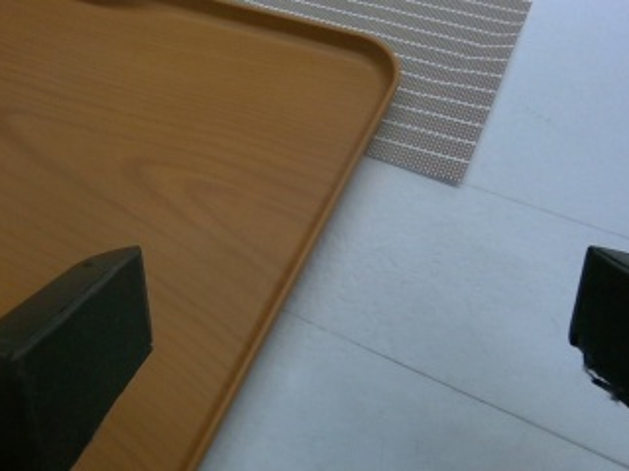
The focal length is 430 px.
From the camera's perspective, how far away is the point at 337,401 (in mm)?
164

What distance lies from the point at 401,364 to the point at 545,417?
5.4cm

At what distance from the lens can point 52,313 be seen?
65 millimetres

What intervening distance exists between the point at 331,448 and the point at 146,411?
7.2cm

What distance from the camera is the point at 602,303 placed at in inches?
3.27

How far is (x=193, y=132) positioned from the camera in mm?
229

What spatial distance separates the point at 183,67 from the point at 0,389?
235 millimetres

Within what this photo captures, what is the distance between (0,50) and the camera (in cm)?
27.9

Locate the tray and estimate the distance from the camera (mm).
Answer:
(99, 148), 230 mm

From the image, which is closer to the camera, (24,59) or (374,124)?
(374,124)

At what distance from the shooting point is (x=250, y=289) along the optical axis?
7.27 inches

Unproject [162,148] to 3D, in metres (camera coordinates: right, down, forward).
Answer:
(-0.080, -0.046, 0.227)

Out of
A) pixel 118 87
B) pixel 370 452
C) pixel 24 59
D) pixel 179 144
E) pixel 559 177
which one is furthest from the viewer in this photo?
pixel 24 59

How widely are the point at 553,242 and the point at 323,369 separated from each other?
115 mm

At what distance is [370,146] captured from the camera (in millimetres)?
219

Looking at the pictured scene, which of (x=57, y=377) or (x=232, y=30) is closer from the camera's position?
(x=57, y=377)

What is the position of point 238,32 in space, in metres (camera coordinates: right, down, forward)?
(-0.047, -0.126, 0.264)

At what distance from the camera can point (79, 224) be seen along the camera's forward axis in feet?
0.68
